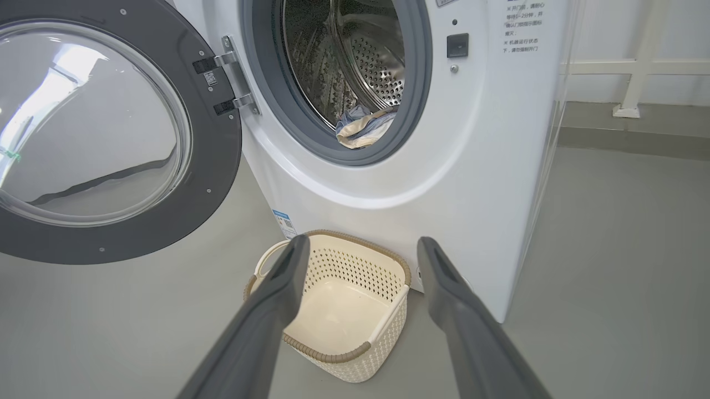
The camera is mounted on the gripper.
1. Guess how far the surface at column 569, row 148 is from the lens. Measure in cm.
Roughly 85.5 centimeters from the viewpoint.
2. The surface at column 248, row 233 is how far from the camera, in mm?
Depth: 885 millimeters.
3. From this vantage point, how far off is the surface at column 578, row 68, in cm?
It's about 80.8 centimeters away.
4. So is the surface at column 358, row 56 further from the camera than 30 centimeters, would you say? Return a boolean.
True
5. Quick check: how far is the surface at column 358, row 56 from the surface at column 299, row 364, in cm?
~68.9 centimeters
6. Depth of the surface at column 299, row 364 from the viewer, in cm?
Roughly 49.3 centimeters from the viewpoint.
